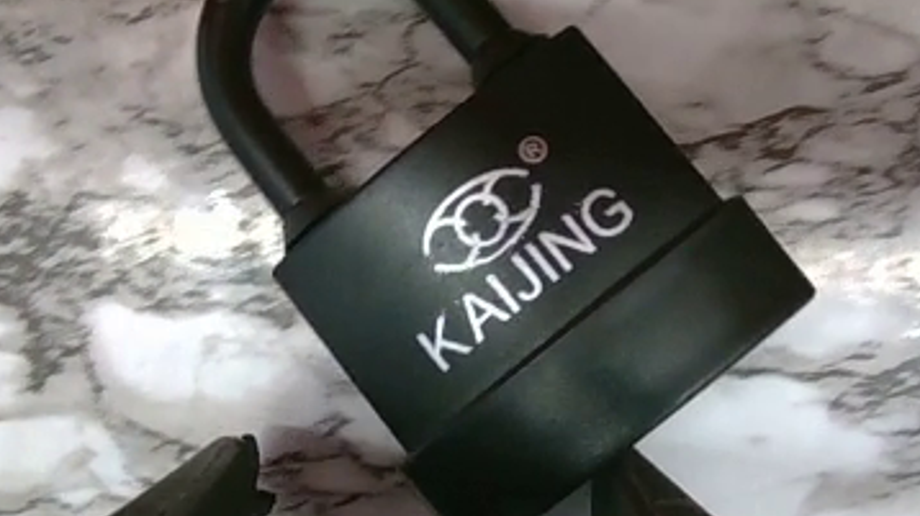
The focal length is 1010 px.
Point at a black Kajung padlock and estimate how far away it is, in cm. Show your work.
Position in the image: (535, 283)
Endpoints: (299, 305), (604, 62)
Size in pixels = √((604 - 299)² + (305 - 62)²) = 390 px
Physical size ≈ 5.4 cm
Depth = focal length · physical size / size in pixels = 1010 · 5.4 / 390 = 14.0 cm
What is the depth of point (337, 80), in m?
0.153
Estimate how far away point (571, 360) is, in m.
0.135
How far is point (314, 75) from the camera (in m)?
0.154
